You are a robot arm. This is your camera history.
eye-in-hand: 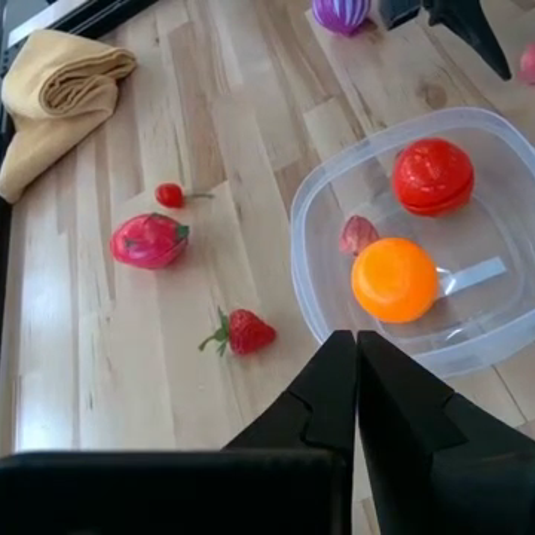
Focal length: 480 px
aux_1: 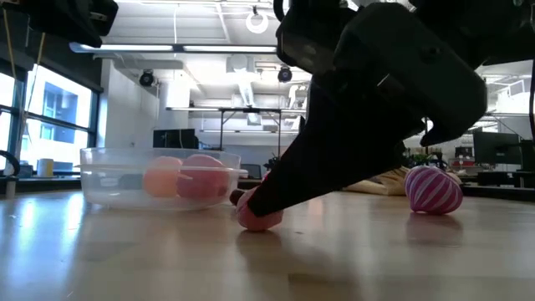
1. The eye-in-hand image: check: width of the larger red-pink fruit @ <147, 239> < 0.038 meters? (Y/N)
N
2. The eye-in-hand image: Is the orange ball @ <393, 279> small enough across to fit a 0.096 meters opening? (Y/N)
Y
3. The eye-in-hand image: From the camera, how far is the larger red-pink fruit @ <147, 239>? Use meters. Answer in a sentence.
Relative to the camera, the larger red-pink fruit @ <147, 239> sits at a depth of 0.395 meters.
